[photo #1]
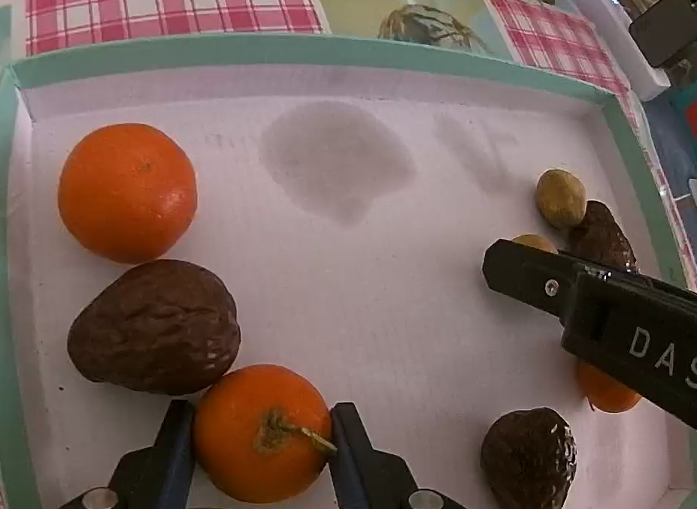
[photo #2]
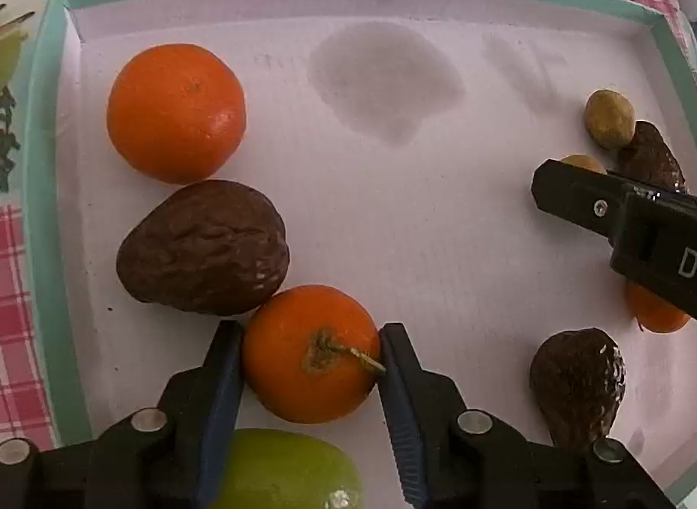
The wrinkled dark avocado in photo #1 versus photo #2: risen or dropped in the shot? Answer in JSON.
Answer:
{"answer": "dropped"}
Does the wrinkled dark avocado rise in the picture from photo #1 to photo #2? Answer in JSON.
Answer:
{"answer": "yes"}
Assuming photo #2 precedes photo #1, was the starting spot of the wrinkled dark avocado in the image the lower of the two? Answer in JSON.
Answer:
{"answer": "no"}
